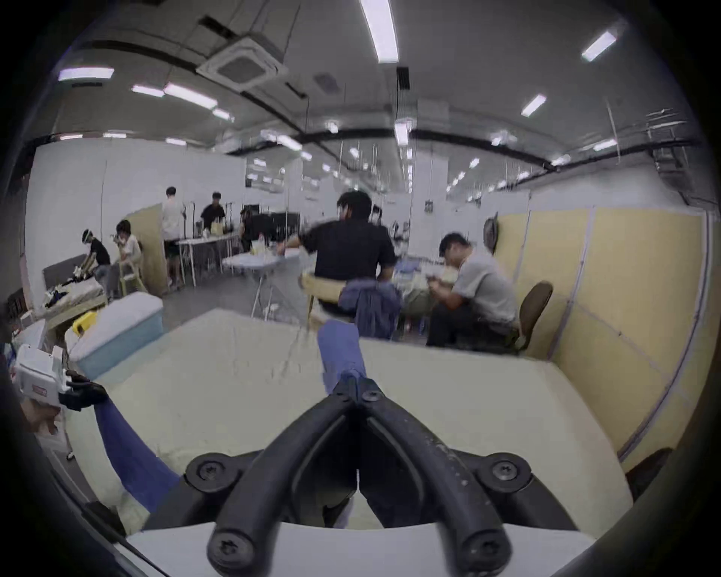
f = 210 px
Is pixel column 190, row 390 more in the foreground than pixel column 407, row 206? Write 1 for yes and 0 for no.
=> 1
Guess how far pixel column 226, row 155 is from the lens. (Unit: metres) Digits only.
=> 4.55
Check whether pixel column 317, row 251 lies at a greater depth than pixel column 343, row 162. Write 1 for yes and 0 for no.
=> 0
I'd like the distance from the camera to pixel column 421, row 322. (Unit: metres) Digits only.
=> 2.03
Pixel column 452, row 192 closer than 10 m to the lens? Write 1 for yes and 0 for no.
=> 1
